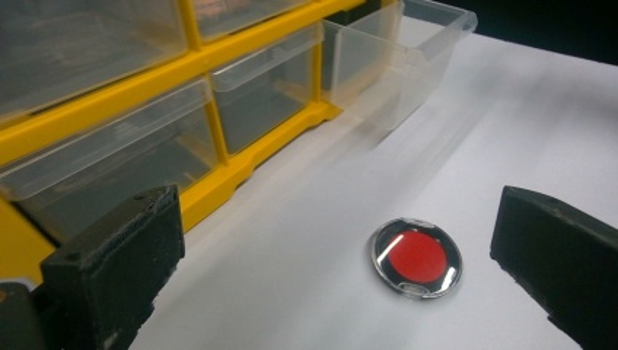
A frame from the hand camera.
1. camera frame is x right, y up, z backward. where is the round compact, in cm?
(7.6, -5.5, -22.7)
